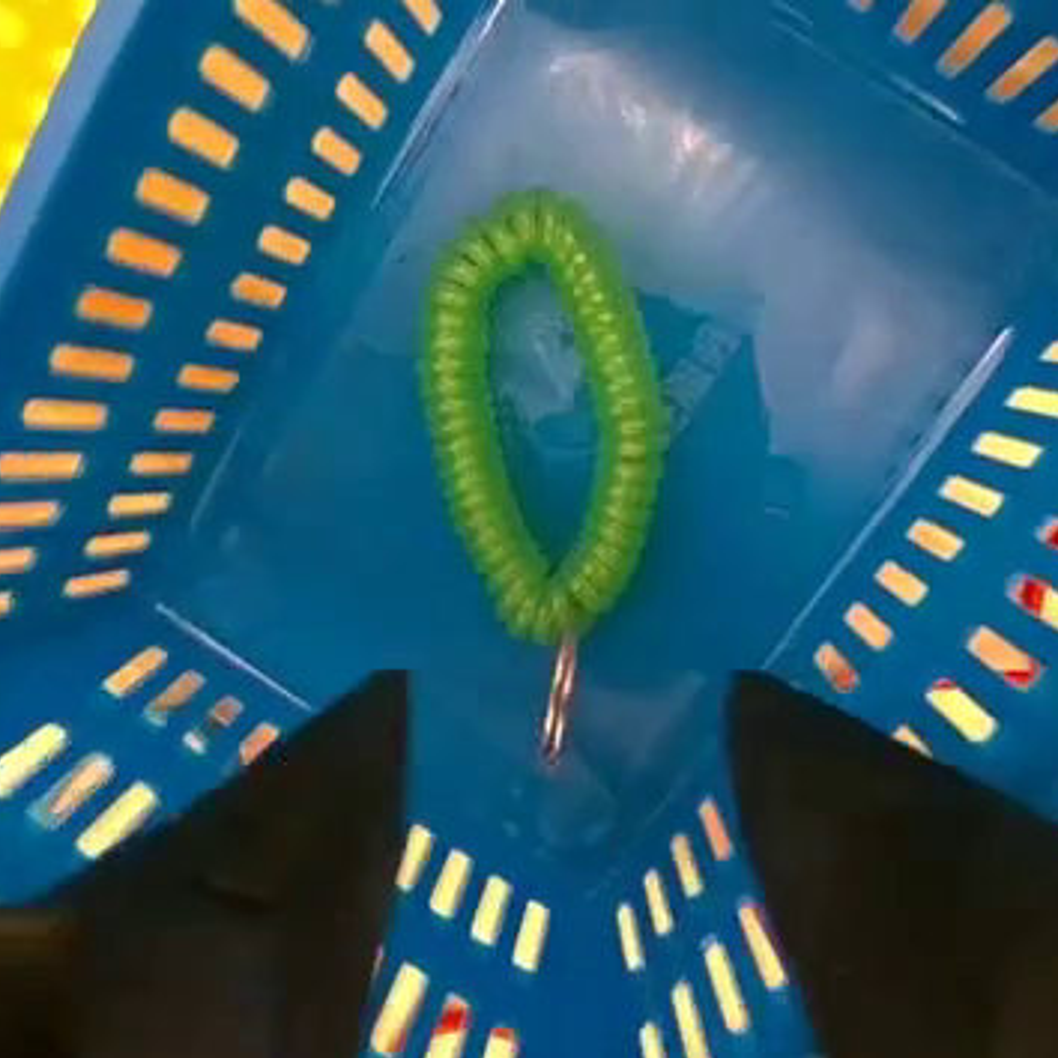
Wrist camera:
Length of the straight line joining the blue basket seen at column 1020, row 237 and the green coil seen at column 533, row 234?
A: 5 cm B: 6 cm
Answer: B
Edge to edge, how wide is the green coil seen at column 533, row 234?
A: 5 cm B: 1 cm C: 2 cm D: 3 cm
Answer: D
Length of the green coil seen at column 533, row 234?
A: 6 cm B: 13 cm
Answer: A
